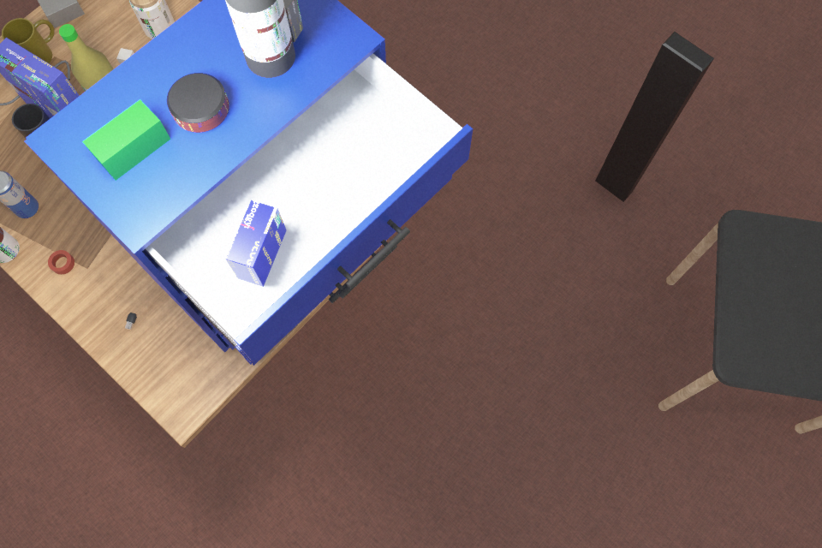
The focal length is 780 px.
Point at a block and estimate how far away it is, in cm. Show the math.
Pixel: (127, 139)
Opposite edges: (98, 161), (157, 117)
Size in the image = √((157 - 98)² + (161 - 117)²) = 74 px
Physical size ≈ 10.1 cm
Depth = focal length · physical size / size in the image = 780 · 10.1 / 74 = 106.5 cm
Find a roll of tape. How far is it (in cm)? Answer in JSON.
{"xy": [56, 257], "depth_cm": 168.2}
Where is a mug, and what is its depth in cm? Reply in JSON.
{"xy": [30, 37], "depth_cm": 176.9}
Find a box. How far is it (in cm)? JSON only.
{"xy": [35, 79], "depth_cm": 159.8}
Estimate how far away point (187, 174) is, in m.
1.132
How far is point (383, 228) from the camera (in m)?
1.176
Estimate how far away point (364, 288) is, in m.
2.326
